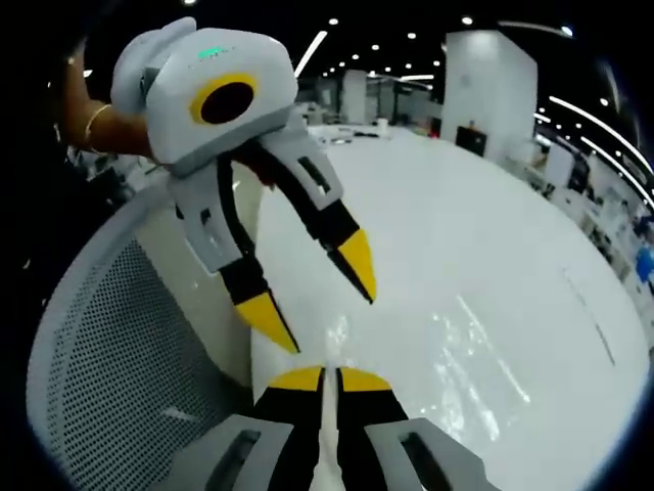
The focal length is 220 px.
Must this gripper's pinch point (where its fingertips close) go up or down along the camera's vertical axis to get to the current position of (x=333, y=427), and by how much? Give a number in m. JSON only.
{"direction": "down", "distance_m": 0.080}

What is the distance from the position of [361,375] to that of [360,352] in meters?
0.10

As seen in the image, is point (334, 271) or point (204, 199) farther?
point (334, 271)

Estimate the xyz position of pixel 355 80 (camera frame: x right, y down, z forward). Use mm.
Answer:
(623, -4194, 3733)

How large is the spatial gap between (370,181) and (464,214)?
233 millimetres

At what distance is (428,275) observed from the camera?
0.854 feet

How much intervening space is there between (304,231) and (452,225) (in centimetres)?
26.9

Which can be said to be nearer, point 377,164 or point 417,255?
point 417,255

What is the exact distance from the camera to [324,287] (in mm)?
248

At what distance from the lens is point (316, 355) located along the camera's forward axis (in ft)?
0.61

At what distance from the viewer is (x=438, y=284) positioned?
24.8 cm

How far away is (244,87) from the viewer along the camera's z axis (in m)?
0.06

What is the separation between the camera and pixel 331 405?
0.15 metres

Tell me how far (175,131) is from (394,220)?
0.35 meters

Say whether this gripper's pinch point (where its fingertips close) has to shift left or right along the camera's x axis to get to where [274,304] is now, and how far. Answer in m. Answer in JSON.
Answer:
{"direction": "left", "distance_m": 0.044}

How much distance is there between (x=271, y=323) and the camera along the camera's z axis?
12.2 cm

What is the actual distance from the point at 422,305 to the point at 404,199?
0.868ft

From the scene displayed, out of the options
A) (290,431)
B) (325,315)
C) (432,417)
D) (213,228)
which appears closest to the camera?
(290,431)

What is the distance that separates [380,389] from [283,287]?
18.7 centimetres

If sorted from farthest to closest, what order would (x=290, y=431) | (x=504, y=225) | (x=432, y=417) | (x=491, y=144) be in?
(x=491, y=144)
(x=504, y=225)
(x=432, y=417)
(x=290, y=431)

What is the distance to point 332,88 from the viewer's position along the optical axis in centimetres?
387.1

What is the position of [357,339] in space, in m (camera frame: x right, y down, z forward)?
(0.028, 0.077, 0.199)

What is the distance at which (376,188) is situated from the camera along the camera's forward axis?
456 mm

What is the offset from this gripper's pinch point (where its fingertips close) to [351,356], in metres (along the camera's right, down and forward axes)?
(0.010, 0.035, 0.058)

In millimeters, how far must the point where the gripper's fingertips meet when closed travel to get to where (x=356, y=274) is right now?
47

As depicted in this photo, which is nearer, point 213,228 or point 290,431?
point 290,431

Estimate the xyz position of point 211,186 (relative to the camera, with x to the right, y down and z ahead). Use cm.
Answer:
(-6.4, -4.0, 10.1)
